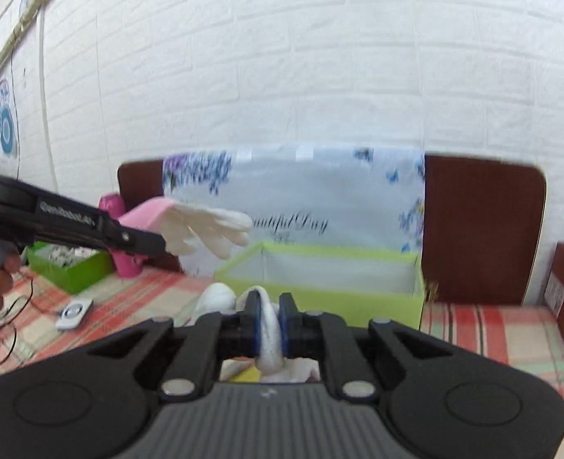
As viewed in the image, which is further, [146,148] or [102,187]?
[102,187]

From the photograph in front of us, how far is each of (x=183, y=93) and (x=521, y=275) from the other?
691 mm

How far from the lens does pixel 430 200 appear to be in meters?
0.423

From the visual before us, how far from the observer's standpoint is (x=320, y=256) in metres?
0.516

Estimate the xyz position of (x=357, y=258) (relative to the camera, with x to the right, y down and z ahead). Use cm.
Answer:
(12.4, 4.8, 49.2)

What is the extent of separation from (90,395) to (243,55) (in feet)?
1.751

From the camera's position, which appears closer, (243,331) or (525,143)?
(243,331)

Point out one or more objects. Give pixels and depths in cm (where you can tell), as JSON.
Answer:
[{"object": "green box", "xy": [329, 291], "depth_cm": 35.3}, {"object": "glove", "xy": [201, 227]}]

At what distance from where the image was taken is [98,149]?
668 mm

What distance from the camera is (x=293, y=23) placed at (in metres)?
0.416

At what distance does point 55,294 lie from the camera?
1.836 ft

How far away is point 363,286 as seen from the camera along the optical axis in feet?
1.647

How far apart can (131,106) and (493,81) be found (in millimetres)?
695

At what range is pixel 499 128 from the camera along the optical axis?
362mm

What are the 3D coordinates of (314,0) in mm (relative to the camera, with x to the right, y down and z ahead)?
(57, -362, 389)

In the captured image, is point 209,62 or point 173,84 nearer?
point 209,62

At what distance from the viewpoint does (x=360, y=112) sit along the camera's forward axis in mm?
437

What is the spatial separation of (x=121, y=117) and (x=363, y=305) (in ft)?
2.084
